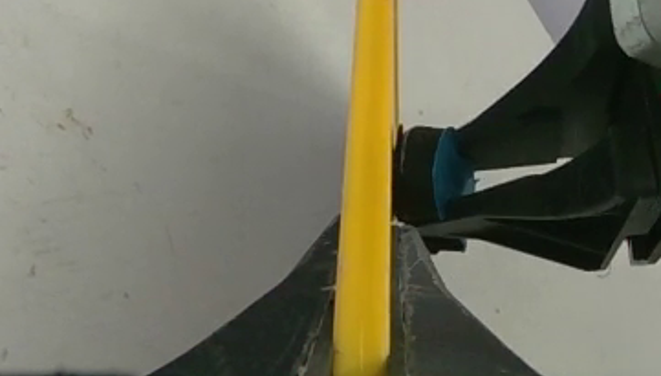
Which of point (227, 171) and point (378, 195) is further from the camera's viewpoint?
point (227, 171)

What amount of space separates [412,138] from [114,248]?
0.132 m

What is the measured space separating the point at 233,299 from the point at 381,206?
26.6 cm

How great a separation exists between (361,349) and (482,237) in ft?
0.780

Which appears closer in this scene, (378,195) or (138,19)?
(378,195)

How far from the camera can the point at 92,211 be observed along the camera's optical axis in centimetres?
33.9

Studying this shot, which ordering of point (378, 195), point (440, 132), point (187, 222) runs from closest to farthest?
1. point (378, 195)
2. point (440, 132)
3. point (187, 222)

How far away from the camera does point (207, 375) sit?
0.080m

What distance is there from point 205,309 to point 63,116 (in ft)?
0.340

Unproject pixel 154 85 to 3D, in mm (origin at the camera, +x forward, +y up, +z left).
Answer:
(398, 51, 86)

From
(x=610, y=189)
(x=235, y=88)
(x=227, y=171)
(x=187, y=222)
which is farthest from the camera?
(x=235, y=88)

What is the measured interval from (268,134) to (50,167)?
0.431ft

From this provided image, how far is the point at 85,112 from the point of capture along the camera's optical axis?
0.361 meters

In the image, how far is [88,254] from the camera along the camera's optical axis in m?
0.329

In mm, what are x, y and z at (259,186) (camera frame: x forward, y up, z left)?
(414, 1, 36)

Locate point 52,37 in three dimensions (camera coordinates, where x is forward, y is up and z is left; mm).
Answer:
(371, 69, 126)

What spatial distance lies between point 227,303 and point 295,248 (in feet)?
0.192

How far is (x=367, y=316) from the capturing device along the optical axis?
0.094m

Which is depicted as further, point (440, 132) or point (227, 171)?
point (227, 171)

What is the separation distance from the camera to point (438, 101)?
0.581m

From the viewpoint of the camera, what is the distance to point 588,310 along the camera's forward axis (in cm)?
57.8

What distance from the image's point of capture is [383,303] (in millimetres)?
98

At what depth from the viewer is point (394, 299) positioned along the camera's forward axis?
10.3 centimetres
